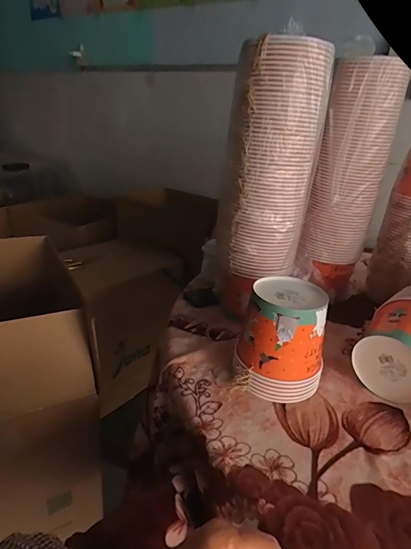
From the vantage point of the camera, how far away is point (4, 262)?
1163 mm

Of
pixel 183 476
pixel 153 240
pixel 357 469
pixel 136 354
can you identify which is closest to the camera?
pixel 357 469

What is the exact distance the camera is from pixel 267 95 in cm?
65.2

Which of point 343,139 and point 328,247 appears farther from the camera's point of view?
point 328,247

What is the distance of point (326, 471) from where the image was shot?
506 mm

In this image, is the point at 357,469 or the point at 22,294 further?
the point at 22,294

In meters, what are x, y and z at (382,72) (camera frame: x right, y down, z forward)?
(0.353, -0.403, 0.716)

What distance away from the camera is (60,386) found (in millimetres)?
766

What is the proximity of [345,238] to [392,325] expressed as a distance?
305 millimetres

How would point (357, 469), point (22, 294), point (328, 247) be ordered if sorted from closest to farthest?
point (357, 469), point (328, 247), point (22, 294)

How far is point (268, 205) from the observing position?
0.713 metres

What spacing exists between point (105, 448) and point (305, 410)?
0.893 meters

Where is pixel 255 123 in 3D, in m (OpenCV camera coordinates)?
(0.094, -0.284, 0.674)

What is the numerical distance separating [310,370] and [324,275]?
1.232ft

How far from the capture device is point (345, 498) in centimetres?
47.1

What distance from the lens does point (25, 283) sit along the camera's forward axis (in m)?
1.276

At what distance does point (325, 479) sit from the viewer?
0.494 meters

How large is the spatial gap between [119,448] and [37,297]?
618mm

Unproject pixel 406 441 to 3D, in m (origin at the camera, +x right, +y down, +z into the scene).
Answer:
(0.319, 0.265, 0.569)

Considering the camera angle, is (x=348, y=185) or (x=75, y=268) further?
(x=75, y=268)

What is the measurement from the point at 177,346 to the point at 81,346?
220 millimetres

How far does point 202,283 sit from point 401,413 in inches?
21.69

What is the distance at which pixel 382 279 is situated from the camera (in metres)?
1.011
